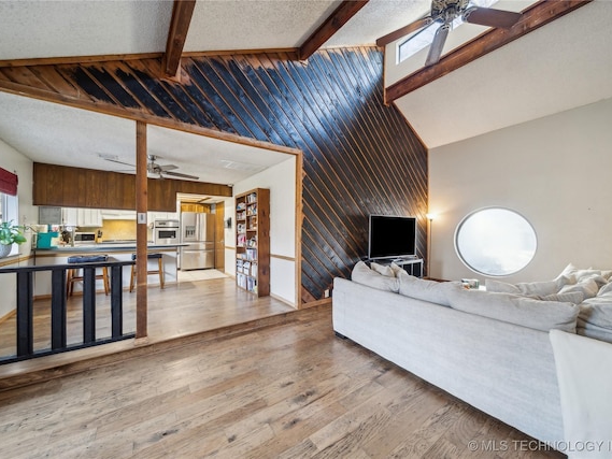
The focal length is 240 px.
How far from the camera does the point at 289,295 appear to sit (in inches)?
150

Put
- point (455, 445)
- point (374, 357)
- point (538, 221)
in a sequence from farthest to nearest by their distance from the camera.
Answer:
1. point (538, 221)
2. point (374, 357)
3. point (455, 445)

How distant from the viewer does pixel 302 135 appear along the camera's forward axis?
12.1 ft

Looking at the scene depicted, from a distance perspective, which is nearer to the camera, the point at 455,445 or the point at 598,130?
the point at 455,445

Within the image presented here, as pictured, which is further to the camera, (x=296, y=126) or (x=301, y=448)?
(x=296, y=126)

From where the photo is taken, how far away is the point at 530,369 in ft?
4.46

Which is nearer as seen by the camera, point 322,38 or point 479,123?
point 322,38

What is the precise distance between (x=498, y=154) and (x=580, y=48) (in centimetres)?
180

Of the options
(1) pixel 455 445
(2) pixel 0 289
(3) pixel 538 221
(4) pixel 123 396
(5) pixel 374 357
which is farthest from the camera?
(3) pixel 538 221

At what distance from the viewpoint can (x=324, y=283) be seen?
395cm

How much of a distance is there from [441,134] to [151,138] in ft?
18.2

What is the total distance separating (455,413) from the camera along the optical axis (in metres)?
1.63

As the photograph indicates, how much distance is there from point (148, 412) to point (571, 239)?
599cm

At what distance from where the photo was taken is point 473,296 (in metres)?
1.69

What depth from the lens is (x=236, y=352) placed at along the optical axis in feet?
8.27

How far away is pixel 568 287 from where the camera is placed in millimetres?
1758

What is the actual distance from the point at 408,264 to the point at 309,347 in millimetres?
2990

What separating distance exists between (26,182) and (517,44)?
771 centimetres

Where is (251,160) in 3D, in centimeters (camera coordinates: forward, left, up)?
(402, 87, 111)

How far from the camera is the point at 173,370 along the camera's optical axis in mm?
2242

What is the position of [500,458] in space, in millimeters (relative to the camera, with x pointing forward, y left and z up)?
(1298, -1092, -1280)

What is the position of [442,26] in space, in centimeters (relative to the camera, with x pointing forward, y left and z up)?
(253, -147, 217)

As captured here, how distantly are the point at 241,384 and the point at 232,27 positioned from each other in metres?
3.41
